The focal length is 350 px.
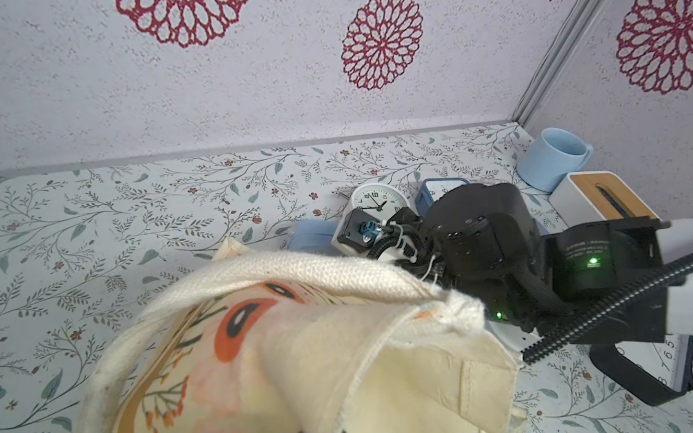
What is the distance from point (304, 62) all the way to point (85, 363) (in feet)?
1.802

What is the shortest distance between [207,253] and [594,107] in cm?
86.6

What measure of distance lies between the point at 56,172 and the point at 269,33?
0.407 m

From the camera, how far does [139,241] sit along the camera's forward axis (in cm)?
49.8

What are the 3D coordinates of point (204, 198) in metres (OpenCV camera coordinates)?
(-0.237, -0.027, 0.571)

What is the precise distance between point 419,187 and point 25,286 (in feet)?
2.052

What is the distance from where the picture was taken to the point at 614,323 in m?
0.251

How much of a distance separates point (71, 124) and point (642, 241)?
0.741 m

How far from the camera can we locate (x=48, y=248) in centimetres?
46.4

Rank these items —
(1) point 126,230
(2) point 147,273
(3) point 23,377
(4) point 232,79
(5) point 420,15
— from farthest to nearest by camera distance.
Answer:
(5) point 420,15
(4) point 232,79
(1) point 126,230
(2) point 147,273
(3) point 23,377

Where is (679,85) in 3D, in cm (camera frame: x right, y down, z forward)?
(60.6, -21.8, 70.0)

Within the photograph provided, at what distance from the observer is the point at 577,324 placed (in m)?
0.242

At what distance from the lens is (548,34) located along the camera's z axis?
84.0 cm

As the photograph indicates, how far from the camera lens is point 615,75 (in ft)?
2.594

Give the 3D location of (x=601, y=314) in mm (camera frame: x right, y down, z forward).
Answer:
(168, 62, 237)

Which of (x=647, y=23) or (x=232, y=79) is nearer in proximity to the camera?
(x=232, y=79)

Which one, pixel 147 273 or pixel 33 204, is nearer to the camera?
pixel 147 273

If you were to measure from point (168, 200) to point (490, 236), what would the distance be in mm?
493

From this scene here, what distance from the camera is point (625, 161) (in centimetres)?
78.7

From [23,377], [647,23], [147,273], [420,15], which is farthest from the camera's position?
[647,23]

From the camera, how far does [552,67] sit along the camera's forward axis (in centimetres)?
87.3

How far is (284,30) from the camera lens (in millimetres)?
602

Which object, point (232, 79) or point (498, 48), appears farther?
point (498, 48)
